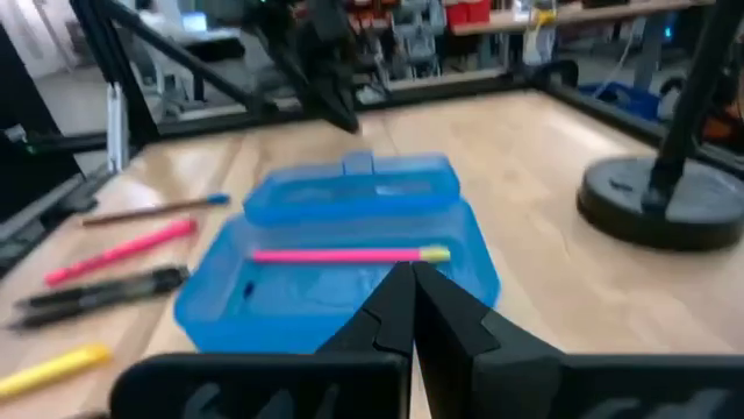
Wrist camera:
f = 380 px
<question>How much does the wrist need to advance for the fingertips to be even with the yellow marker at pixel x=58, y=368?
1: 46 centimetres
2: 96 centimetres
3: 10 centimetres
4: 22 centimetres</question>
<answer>3</answer>
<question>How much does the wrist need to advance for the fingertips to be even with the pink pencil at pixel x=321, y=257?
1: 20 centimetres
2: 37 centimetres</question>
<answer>1</answer>
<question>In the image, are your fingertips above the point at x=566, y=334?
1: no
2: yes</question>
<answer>2</answer>
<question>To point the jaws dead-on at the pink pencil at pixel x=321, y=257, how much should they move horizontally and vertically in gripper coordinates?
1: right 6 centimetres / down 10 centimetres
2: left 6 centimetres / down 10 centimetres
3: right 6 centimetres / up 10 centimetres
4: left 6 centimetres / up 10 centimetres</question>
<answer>2</answer>
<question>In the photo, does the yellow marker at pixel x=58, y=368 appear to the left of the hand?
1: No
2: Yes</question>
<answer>2</answer>
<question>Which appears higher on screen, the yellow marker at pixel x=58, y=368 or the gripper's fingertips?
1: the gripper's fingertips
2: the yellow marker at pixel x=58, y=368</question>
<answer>1</answer>
